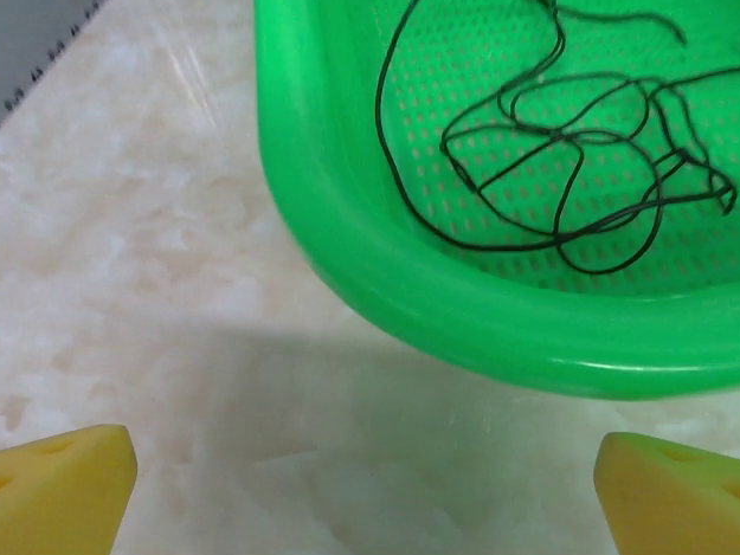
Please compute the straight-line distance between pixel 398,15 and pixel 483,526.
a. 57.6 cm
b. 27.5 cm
b
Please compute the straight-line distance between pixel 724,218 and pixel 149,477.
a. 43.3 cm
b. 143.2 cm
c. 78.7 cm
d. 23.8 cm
d
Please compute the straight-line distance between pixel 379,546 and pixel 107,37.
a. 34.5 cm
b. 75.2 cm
a
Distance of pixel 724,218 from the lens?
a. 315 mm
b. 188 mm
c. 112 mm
b
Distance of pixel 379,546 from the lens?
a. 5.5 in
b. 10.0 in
a
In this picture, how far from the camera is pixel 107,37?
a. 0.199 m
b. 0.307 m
b
